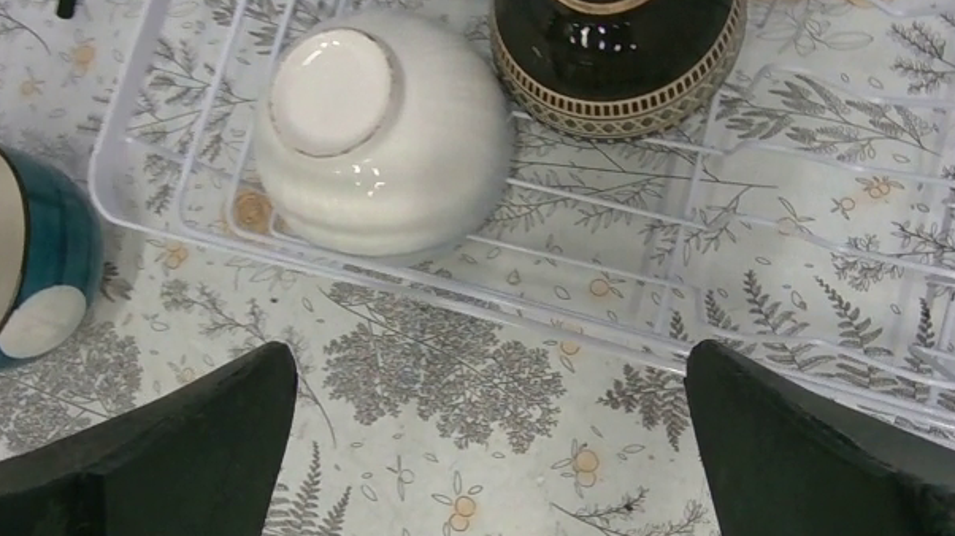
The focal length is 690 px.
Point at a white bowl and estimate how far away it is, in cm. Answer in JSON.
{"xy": [381, 130], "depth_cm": 25.9}
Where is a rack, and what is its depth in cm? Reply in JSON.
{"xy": [628, 229], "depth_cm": 32.3}
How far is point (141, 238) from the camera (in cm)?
37.9
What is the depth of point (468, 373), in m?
0.33
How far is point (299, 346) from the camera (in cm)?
35.0
